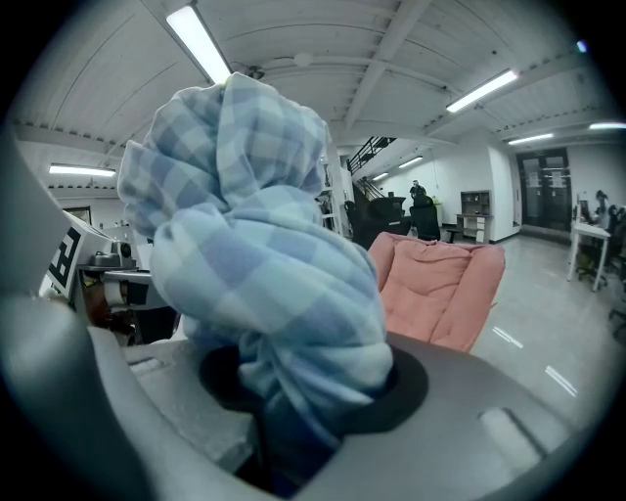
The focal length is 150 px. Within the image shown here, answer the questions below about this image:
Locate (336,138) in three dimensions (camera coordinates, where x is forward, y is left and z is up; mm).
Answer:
(2561, -461, 2280)

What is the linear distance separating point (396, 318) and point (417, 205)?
2113 mm

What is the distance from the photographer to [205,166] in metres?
0.067

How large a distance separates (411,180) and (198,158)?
5.876 metres

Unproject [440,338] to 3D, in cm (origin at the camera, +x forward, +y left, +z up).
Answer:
(34.5, -40.5, -28.1)

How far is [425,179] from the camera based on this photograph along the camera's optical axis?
379.7 cm

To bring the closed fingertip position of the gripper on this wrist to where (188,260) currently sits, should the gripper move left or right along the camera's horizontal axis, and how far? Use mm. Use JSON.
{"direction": "left", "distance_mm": 43}

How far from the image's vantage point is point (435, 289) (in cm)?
48.8

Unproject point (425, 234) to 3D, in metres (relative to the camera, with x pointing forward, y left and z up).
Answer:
(1.909, -1.682, 0.245)

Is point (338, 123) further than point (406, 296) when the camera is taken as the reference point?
Yes

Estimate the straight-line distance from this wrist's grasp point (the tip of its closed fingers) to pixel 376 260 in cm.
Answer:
75.1

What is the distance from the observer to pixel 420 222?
196.2 centimetres

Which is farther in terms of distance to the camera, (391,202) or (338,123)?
(338,123)

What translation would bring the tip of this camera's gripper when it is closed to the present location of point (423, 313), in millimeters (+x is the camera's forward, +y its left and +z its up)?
(393, -454, -207)

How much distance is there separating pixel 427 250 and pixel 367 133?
3.261m

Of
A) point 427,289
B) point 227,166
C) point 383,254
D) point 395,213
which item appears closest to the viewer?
point 227,166

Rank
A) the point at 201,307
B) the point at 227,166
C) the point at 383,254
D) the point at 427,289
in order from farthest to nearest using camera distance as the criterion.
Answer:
the point at 383,254
the point at 427,289
the point at 227,166
the point at 201,307

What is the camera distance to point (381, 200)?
2.802 feet

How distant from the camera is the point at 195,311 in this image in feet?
0.159

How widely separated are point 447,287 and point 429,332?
0.185m

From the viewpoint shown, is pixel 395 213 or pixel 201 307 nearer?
pixel 201 307

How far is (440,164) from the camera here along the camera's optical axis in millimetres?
3150

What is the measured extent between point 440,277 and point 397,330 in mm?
299

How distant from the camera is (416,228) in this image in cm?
203.6

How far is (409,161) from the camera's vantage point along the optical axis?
408.3 centimetres

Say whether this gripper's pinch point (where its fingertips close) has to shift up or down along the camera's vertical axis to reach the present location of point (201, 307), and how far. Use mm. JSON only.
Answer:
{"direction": "up", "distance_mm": 30}

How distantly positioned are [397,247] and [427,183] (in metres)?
4.889
